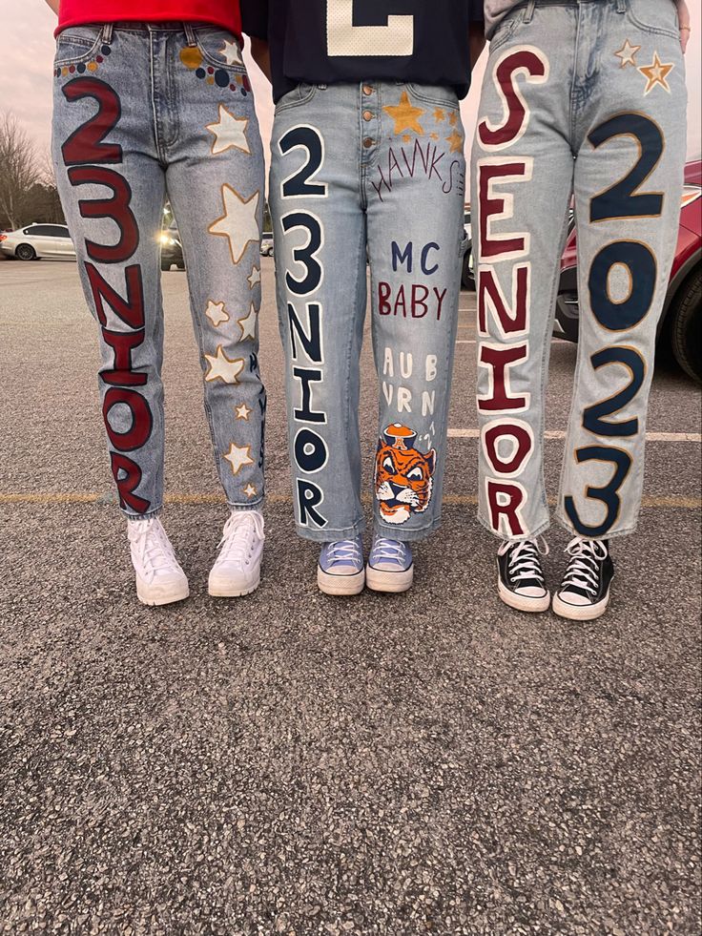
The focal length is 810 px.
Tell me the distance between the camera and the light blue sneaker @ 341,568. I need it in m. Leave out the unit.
1.63
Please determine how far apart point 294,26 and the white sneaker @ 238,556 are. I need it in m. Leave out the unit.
0.99
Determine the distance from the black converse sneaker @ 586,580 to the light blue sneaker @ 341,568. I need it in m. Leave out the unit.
0.49
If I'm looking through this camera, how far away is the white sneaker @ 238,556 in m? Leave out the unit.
1.65
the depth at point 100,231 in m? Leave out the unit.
1.46
